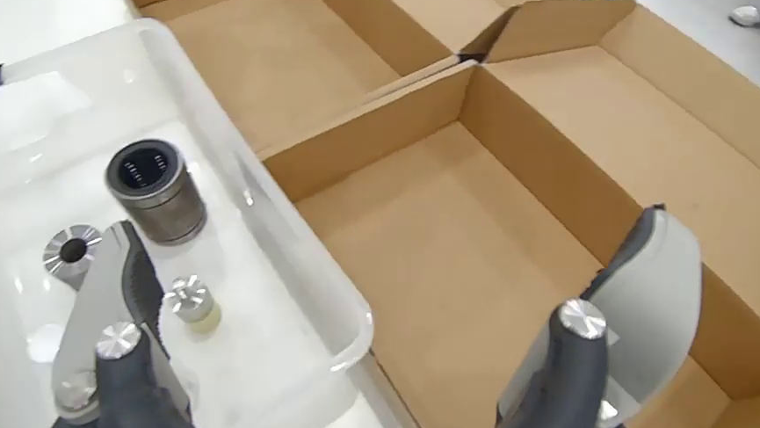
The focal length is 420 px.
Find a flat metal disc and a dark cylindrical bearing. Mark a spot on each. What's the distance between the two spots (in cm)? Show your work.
Flat metal disc: pixel (68, 250), depth ~ 27.1 cm
Dark cylindrical bearing: pixel (157, 191), depth ~ 27.2 cm
Gap in the image plane ~ 7.1 cm
Depth gap = 27.2 - 27.1 = 0.1 cm
Distance = sqrt(gap in the image plane**2 + depth gap**2) = sqrt(7.1**2 + 0.1**2) = 7.1 cm
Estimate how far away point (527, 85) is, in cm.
35.8
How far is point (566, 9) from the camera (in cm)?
38.7
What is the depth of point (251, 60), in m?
0.44
